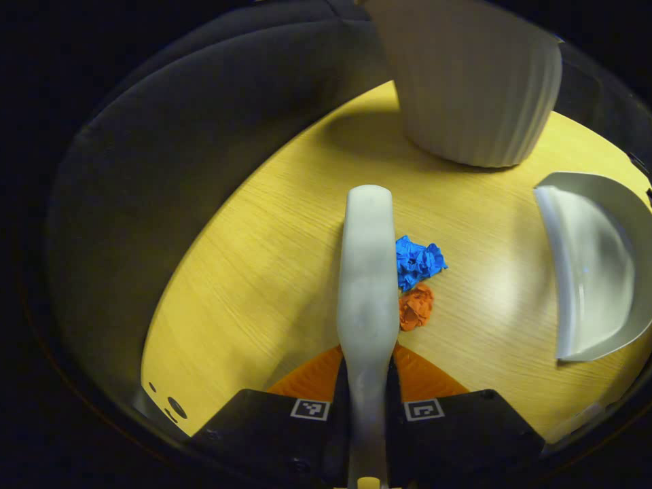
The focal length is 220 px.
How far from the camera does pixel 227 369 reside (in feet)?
0.631

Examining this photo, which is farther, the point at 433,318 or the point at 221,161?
the point at 221,161

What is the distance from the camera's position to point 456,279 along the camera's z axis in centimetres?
15.6

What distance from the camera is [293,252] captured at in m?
0.223

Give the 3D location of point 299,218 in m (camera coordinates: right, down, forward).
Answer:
(-0.030, -0.033, 0.239)

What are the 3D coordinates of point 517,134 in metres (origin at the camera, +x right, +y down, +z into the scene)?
(0.171, -0.123, 0.117)

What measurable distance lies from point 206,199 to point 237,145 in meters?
0.094

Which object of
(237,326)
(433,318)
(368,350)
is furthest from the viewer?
(237,326)

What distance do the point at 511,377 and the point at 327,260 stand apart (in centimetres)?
21.5

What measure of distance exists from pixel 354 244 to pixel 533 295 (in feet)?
0.552

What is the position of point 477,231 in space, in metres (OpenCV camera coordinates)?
(0.138, -0.015, 0.164)

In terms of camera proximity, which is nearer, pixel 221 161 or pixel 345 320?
pixel 345 320

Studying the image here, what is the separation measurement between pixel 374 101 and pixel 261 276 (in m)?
0.377

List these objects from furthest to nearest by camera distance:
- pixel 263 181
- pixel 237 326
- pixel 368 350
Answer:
pixel 263 181, pixel 237 326, pixel 368 350

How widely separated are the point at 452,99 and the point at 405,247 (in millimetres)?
156

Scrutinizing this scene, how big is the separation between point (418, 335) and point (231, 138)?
33.2 cm

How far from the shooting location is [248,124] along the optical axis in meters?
0.243

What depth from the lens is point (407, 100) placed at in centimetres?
16.6

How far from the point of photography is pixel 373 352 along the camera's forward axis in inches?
4.14

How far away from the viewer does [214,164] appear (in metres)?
0.250

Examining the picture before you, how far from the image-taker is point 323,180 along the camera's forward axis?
9.96 inches

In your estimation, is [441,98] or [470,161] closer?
[441,98]

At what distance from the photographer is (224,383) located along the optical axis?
186mm
